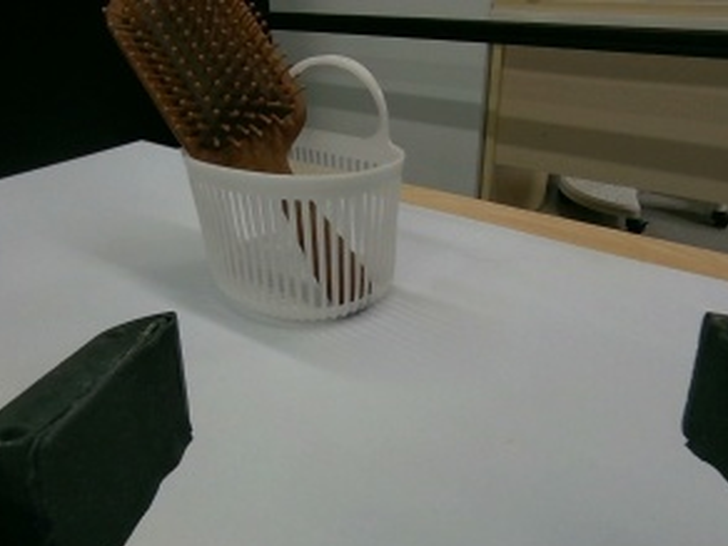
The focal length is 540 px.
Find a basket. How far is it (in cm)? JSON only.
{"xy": [300, 230], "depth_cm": 29.8}
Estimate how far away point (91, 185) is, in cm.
54.9
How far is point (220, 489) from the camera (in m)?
0.228
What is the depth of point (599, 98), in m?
1.325
